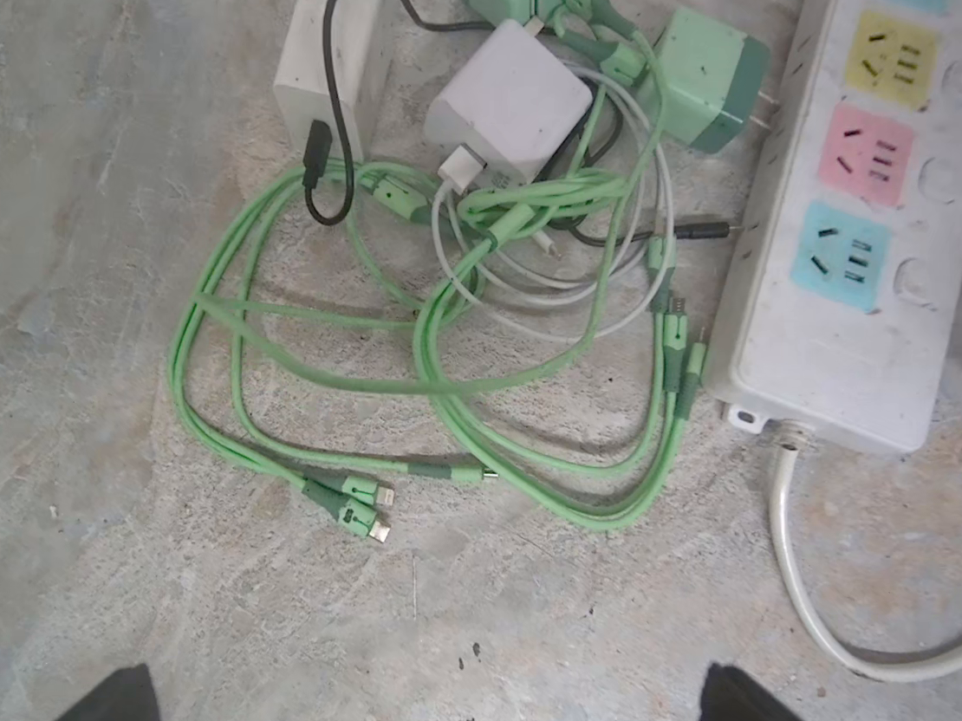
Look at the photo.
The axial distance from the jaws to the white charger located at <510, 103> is 19cm.
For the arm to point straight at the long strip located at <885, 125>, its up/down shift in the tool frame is 6cm up.
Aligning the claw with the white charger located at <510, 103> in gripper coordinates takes 4cm to the right and 7cm up.
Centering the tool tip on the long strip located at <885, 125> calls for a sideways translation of 19cm to the right.
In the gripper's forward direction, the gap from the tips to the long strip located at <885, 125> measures 19cm.
